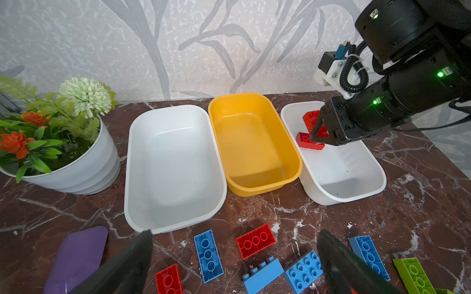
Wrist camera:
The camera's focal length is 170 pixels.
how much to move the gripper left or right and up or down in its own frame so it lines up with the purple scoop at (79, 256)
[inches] Shift 9.3 inches to the left and 6.6 inches down.
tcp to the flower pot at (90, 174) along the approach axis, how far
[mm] Close to 163 millimetres.
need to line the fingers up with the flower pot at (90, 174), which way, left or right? My answer: left.
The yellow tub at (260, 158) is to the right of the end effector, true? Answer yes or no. yes
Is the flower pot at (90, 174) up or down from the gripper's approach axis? In the gripper's own frame, the vertical direction toward the flower pot at (90, 174) is down.
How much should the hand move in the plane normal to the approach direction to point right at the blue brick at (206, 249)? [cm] In the gripper frame, pointing the fingers straight at the blue brick at (206, 249) calls for a shift of 4.5 centimetres to the left and 18.4 centimetres down.
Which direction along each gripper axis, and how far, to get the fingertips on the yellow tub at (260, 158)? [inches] In the end effector's own frame, reaching the yellow tub at (260, 158) takes a move of 2.7 inches to the right, 4.6 inches down and 11.2 inches forward.
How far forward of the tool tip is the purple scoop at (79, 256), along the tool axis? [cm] Approx. 9.7 centimetres.
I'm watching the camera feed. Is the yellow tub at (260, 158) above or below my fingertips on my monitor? In the photo, the yellow tub at (260, 158) is above the fingertips.
